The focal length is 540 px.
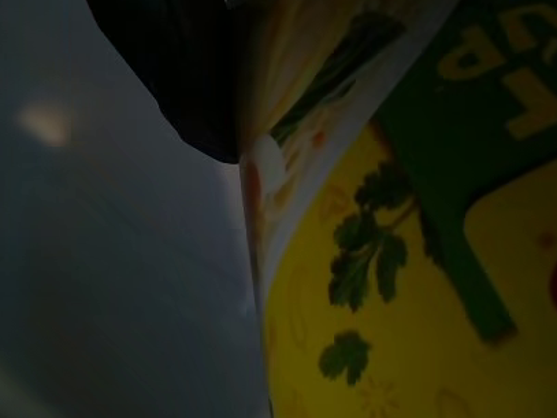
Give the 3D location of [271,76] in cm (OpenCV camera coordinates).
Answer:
(-0.1, -1.8, 7.4)

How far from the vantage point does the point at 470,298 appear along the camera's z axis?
0.06 m

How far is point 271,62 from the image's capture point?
0.07 m

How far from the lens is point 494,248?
59 mm

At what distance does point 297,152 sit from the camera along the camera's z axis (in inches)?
2.65

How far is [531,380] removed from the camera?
0.05m

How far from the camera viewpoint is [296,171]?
67 millimetres

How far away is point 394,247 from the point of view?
0.06 m

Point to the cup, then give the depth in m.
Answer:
[485,329], 0.057 m

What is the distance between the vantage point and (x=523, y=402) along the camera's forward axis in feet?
0.17

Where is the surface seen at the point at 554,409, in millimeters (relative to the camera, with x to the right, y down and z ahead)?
(28, 21, 53)
